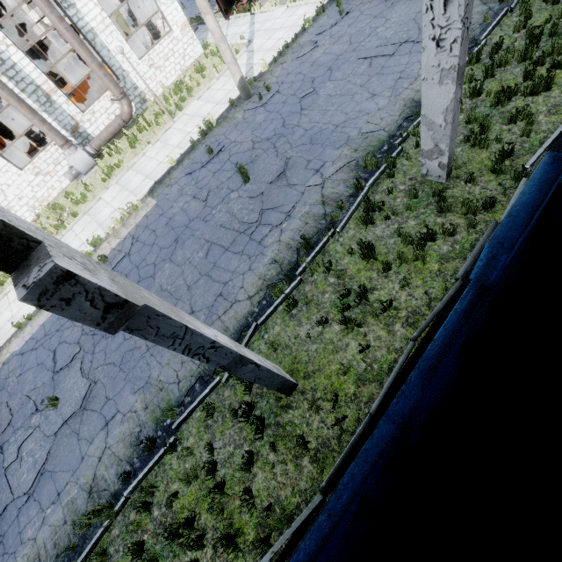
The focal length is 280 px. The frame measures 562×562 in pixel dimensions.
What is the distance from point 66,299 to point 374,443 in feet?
8.25

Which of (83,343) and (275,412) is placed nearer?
(275,412)

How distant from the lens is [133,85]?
651 inches

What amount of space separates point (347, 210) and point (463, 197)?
8.45 ft

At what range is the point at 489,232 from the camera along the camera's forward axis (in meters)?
5.52

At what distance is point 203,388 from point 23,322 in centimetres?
933

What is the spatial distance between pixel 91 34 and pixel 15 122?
44.9 feet

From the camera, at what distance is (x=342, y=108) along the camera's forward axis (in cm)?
957

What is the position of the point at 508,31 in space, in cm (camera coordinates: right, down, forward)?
(665, -729, 820)

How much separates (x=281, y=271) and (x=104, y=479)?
248 inches

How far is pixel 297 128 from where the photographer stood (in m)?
10.0

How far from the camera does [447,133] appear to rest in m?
5.61

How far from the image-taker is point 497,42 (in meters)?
7.86

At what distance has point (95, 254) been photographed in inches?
443

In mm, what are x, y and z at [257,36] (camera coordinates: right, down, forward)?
(-1312, -13789, 15844)

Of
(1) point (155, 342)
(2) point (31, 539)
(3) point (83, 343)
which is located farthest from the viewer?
(3) point (83, 343)

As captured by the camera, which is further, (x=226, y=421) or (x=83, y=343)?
(x=83, y=343)

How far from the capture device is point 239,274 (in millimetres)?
7785

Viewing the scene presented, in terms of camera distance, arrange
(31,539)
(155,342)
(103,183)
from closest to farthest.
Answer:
(155,342) → (31,539) → (103,183)

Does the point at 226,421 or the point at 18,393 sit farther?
the point at 18,393

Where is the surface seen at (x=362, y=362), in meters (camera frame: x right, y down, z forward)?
(1.57, 1.57, 5.44)

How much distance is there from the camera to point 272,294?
6.57 metres

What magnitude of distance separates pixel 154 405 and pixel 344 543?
18.8 ft
